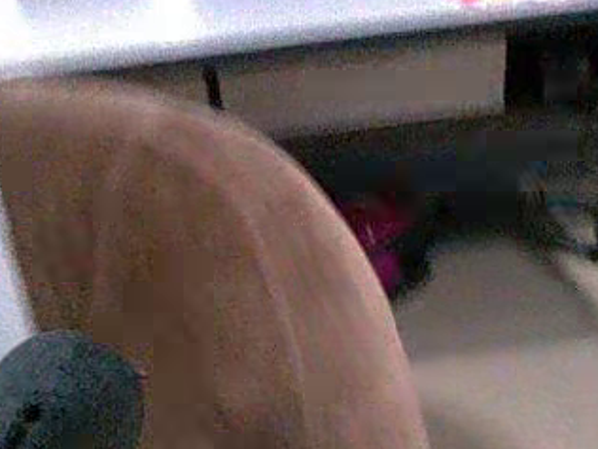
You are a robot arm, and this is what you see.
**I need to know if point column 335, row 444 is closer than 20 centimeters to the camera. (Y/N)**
N.

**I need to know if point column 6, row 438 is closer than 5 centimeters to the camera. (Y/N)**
N.

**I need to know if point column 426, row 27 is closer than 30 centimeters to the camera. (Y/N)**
N.

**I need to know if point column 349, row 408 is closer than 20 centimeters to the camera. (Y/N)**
N.

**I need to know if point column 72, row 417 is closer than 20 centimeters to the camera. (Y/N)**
Y.

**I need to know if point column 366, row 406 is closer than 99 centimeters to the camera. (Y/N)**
Y.

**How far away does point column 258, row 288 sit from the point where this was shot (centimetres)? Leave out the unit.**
46.3

